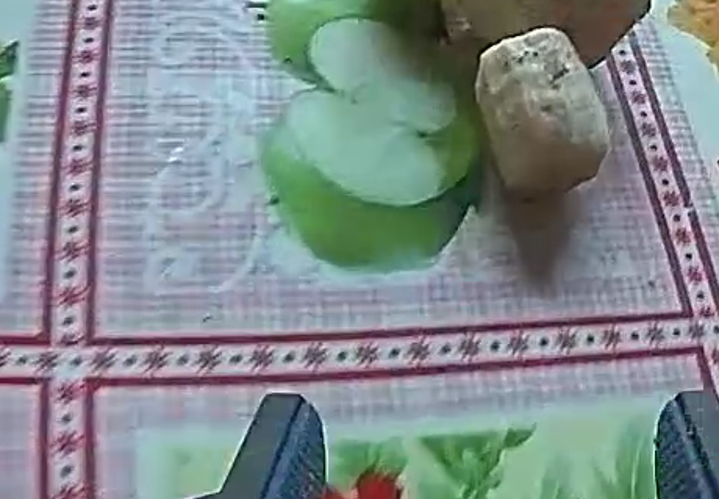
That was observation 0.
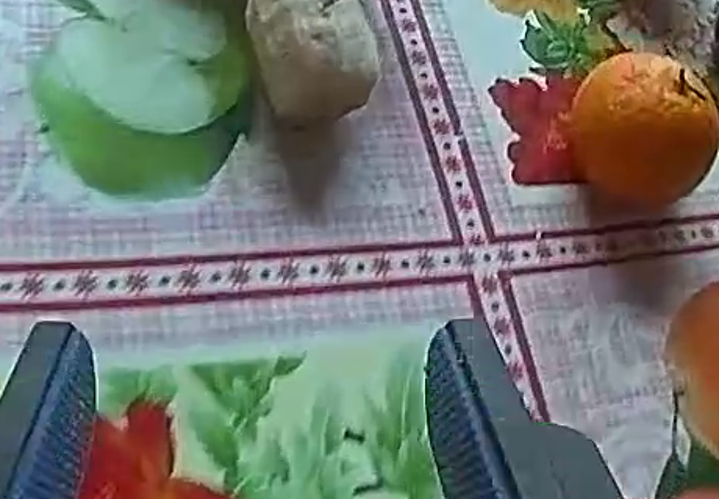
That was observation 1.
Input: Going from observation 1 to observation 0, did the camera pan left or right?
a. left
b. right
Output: a
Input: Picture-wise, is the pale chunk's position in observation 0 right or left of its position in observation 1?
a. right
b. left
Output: a
